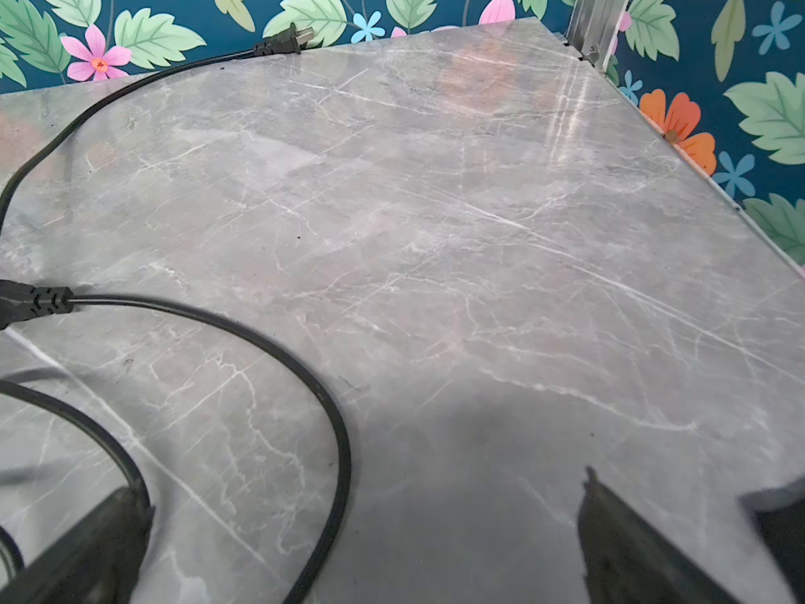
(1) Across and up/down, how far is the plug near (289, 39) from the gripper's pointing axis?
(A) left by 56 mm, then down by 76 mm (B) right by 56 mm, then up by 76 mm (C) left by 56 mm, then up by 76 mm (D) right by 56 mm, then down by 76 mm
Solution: (C)
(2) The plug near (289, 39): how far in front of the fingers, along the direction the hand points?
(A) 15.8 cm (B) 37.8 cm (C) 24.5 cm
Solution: (B)
